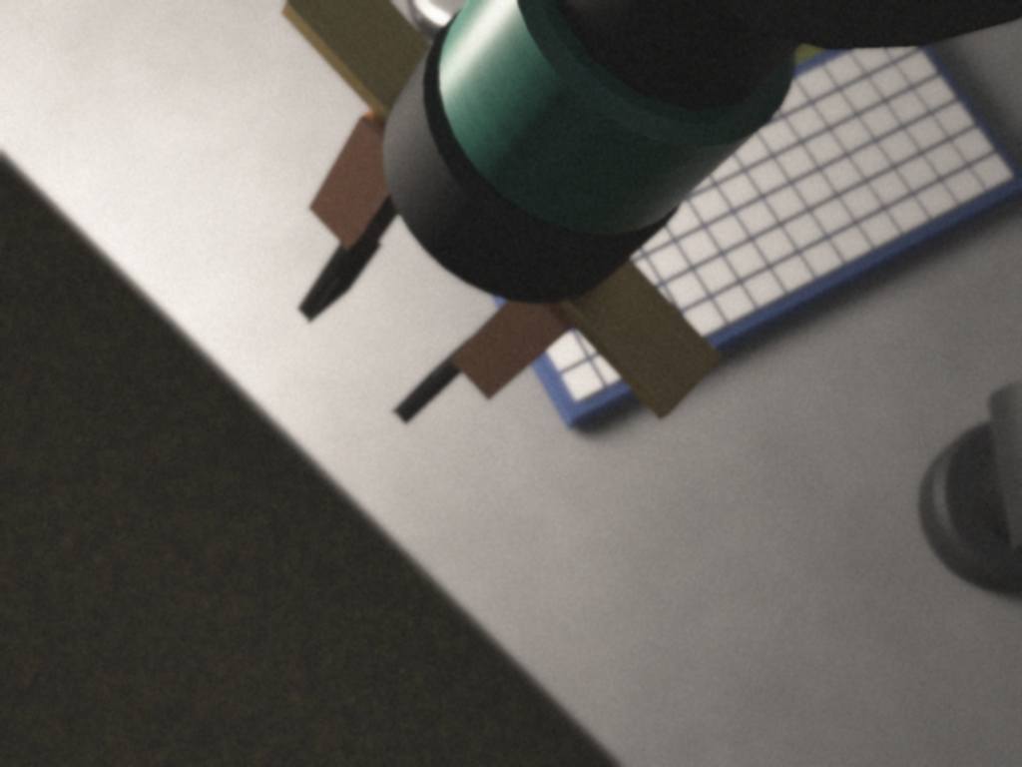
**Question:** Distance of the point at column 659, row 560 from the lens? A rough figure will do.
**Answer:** Roughly 69 cm

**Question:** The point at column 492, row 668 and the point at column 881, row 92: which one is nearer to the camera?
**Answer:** The point at column 881, row 92

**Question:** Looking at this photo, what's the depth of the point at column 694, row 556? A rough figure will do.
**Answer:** Roughly 69 cm

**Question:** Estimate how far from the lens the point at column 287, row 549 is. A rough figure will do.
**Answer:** Roughly 160 cm

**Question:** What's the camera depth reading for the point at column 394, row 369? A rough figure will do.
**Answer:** Roughly 73 cm

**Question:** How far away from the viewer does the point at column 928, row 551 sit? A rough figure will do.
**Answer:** Roughly 70 cm

